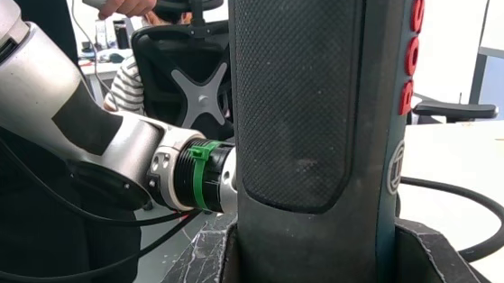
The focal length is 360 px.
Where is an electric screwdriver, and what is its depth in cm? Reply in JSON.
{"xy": [325, 40], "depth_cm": 5.7}
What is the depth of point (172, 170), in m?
0.27
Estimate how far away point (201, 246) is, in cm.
7.4
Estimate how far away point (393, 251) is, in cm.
8.2
